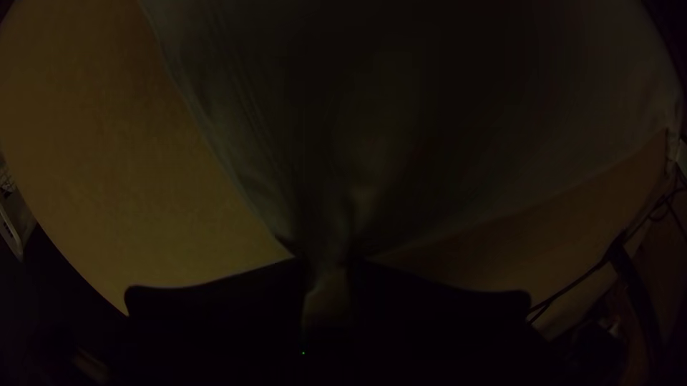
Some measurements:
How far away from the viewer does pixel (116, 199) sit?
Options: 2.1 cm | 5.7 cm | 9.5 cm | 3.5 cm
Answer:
9.5 cm
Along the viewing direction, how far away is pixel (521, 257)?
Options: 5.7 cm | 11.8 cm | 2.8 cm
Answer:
11.8 cm
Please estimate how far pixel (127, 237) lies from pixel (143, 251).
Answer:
1.4 cm
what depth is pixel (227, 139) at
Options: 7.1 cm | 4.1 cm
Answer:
7.1 cm
